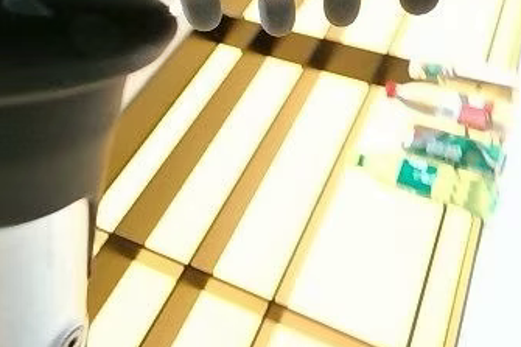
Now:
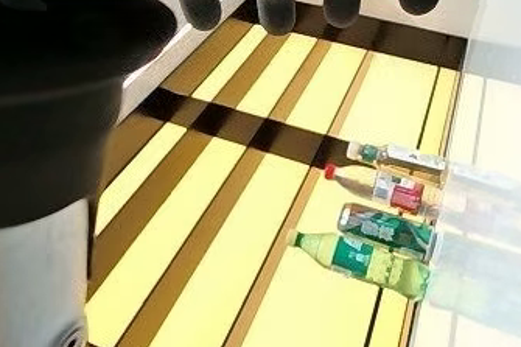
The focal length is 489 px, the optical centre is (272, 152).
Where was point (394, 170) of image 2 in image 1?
[460, 86]
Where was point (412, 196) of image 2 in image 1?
[481, 115]
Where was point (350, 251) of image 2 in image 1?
[414, 172]
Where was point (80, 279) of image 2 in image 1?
on the gripper
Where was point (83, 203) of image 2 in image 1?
on the gripper
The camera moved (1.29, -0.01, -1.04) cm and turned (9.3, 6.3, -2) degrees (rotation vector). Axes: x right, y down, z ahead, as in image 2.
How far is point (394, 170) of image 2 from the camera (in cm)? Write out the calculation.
Same point in image 1: (460, 86)
Lens distortion: small
Without the rotation = (460, 86) rotated by (-9.3, -6.3, 2) degrees = (400, 172)
Parallax in x = 400 - 394 = 6 px, too small to triangulate
Estimated depth ≈ 98.3 cm
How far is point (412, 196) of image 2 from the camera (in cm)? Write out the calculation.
Same point in image 1: (481, 115)
Lens distortion: small
Without the rotation = (481, 115) rotated by (-9.3, -6.3, 2) degrees = (420, 201)
Parallax in x = 420 - 412 = 8 px, too small to triangulate
Estimated depth ≈ 91.7 cm
